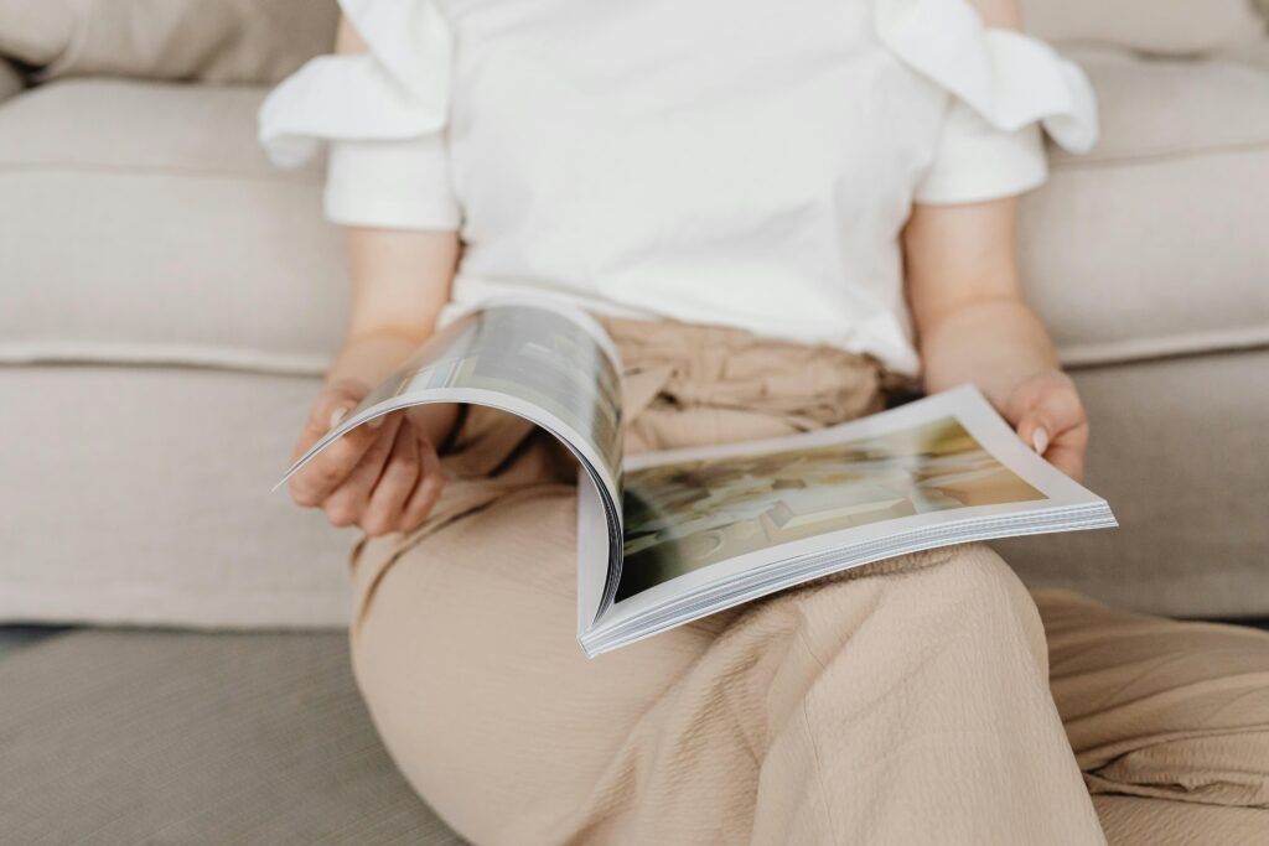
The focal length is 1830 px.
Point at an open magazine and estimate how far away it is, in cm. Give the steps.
Pixel: (731, 492)
Endpoints: (351, 416), (1112, 524)
Span in the image = sqrt((1112 - 351)**2 + (524 - 416)**2) = 769 px
Actual span ~ 39.0 cm
Depth = focal length * actual span / span in the image = 1830 * 39.0 / 769 = 92.8 cm
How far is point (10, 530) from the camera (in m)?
1.364
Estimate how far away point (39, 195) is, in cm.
133.8
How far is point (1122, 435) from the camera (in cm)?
136.0
